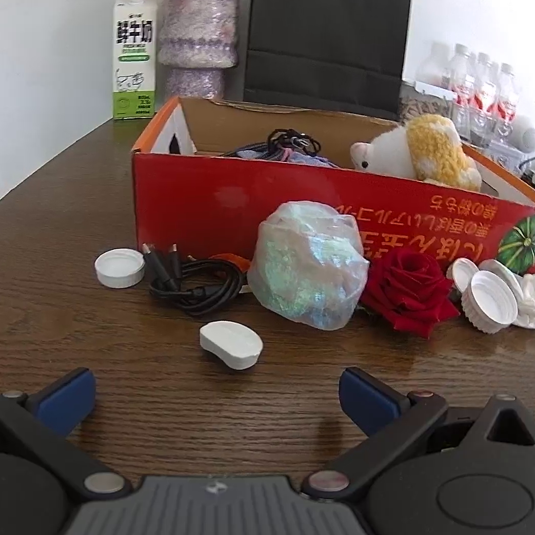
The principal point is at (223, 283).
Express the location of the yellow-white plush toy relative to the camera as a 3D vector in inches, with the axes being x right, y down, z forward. (7.2, -4.5, 12.1)
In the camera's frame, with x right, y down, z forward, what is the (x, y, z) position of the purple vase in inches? (-1.1, -14.3, 19.7)
